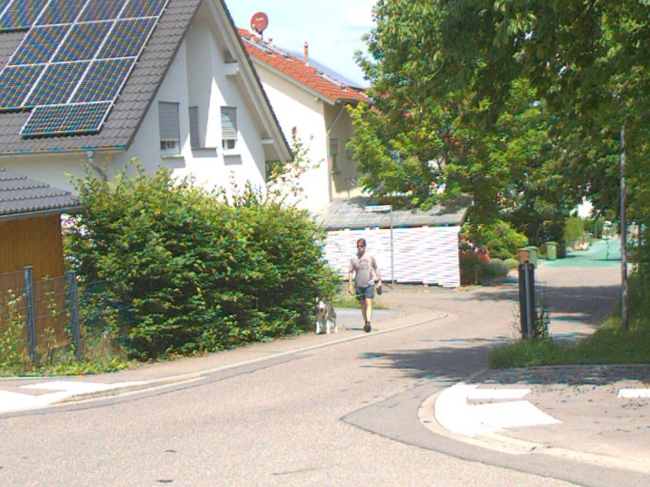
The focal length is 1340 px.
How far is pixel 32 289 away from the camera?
17.5 m

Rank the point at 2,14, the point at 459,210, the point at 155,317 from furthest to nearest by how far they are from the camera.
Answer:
the point at 459,210
the point at 2,14
the point at 155,317

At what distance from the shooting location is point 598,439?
9.59 m

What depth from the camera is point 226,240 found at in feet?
68.8

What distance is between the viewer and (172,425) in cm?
1095

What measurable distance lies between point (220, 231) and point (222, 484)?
13.0 meters

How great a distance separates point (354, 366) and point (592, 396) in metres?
6.11

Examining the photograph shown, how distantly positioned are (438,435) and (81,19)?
23.3m

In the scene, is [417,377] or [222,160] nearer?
[417,377]

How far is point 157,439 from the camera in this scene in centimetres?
1010

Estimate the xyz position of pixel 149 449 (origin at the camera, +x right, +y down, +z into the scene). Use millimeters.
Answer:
(-1255, 1404, 9624)

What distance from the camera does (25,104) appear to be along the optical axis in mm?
28950

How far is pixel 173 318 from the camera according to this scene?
64.9 feet

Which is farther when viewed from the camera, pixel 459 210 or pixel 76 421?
pixel 459 210

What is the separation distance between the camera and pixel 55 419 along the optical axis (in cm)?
1128

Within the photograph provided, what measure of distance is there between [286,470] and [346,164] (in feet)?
151

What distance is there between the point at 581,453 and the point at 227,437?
276 cm

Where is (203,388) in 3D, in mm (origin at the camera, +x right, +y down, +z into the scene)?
(-1331, 1523, 14751)

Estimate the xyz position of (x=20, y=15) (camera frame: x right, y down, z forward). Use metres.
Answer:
(-7.34, -5.25, 32.41)

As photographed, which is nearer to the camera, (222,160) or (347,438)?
(347,438)

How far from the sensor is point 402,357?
64.2 feet

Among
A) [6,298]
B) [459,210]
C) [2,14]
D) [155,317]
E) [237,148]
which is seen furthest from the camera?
[459,210]

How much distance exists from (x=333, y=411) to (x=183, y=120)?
802 inches
